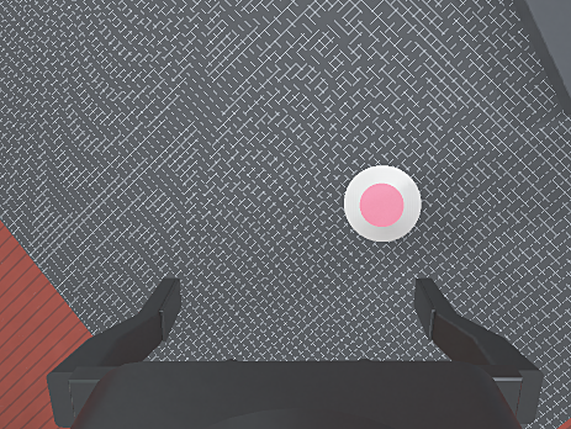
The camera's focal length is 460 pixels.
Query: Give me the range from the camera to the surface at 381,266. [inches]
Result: approximately 18.2 inches
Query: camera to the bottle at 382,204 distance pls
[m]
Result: approximately 0.313 metres
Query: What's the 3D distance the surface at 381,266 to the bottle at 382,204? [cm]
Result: approximately 16.3 centimetres
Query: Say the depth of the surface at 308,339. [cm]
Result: approximately 48.1 centimetres
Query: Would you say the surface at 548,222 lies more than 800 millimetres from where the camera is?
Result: no
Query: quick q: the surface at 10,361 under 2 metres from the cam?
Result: yes
